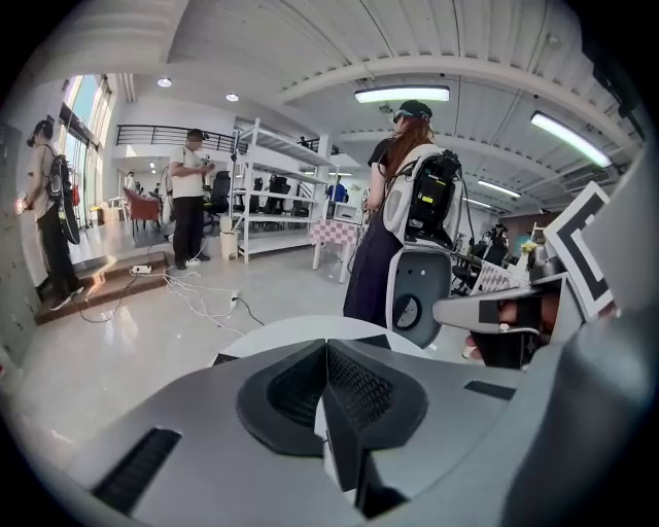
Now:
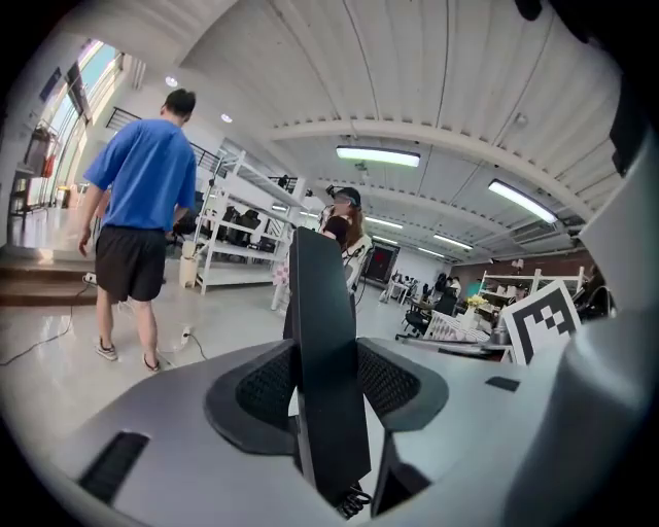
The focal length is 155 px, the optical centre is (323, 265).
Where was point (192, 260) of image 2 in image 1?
[231, 234]
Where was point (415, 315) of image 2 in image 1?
[462, 269]
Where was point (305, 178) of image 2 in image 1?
[328, 135]
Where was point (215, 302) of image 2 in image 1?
[259, 268]
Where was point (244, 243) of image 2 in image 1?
[278, 211]
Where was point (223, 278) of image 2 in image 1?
[264, 246]
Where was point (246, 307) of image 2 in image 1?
[289, 269]
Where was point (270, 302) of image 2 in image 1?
[311, 262]
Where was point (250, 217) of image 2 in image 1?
[279, 184]
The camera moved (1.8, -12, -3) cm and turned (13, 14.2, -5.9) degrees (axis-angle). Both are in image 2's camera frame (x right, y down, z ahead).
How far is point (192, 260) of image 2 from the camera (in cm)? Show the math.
Same point in image 1: (231, 234)
Lens distortion: too large to triangulate
Estimated depth ≈ 177.0 cm
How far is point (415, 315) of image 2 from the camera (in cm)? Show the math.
Same point in image 1: (462, 269)
Lens distortion: too large to triangulate
Estimated depth ≈ 244.7 cm
